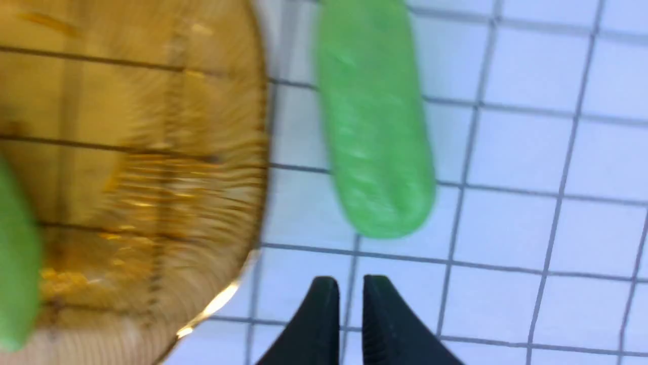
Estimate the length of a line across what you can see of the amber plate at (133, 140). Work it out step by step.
True size: about 11.4 cm
Edge pixels: (20, 182), (266, 182)
Apparent size = 266 - 20 = 246 px
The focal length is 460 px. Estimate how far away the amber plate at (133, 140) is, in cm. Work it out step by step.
Depth = focal length * true size / apparent size = 460 * 11.4 / 246 = 21.3 cm
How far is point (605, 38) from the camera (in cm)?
21.9
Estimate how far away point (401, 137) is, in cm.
19.8
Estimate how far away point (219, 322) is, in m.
0.230
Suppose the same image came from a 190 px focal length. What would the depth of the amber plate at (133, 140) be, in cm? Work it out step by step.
Depth = focal length * true size / apparent size = 190 * 11.4 / 246 = 8.8 cm
